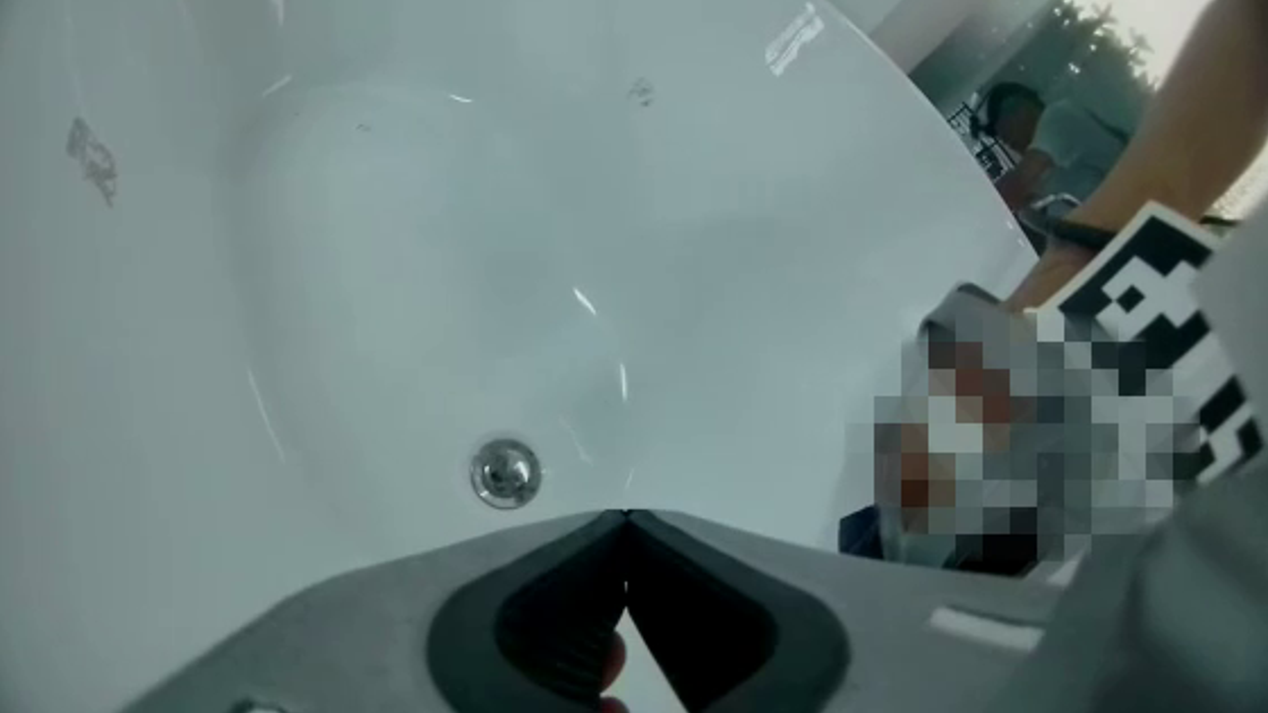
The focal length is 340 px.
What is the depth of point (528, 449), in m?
0.338
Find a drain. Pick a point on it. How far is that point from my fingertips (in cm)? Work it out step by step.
Where the fingertips would meet: at (653, 509), depth ≈ 11.0 cm
Drain: at (506, 471), depth ≈ 32.3 cm
Forward = object depth − fingertip depth = 32.3 − 11.0 = 21.3 cm
Right of the fingertips ≈ -13.3 cm
Down from the fingertips ≈ 6.7 cm
Straight-line distance = √(forward² + right² + down²) = √(21.3² + (-13.3)² + 6.7²) = 26.0 cm
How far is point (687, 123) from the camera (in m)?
0.340
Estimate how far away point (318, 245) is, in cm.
30.6
